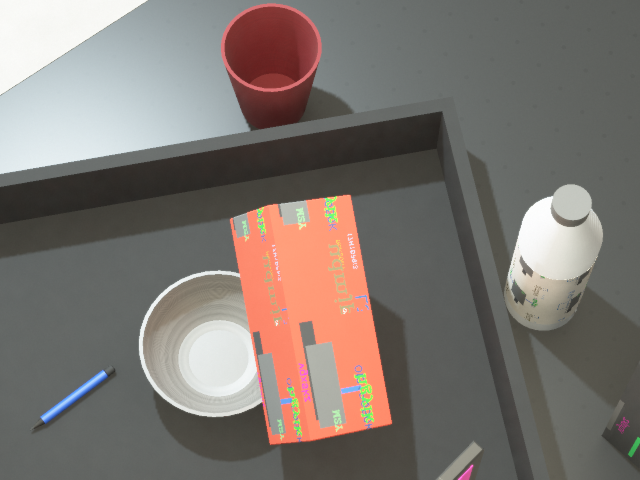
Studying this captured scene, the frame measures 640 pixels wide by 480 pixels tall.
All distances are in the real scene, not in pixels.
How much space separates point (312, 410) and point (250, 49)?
0.357 m

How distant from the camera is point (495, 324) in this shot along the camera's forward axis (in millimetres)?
1449

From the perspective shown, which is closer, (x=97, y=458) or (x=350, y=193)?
(x=97, y=458)

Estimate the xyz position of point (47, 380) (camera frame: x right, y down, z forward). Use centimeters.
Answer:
(-22.8, 11.8, 150.3)

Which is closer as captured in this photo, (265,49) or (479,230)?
(479,230)

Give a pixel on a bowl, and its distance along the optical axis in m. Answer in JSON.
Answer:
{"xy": [201, 346], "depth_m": 1.512}

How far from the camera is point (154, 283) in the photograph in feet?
5.049

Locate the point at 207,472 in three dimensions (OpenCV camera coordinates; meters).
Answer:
(-0.092, 0.191, 1.473)

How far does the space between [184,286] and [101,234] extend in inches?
4.15

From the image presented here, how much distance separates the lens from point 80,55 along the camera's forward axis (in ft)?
5.347

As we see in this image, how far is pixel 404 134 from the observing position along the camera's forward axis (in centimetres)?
155.3

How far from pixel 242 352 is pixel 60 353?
153 millimetres

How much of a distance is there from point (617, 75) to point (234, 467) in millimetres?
501

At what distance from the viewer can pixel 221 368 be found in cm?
150.5

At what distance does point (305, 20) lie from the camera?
60.37 inches

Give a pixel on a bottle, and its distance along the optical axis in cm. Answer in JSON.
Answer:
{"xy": [553, 259], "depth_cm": 139.9}

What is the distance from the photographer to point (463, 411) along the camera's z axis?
58.87 inches

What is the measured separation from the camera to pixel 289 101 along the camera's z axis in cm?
153.6
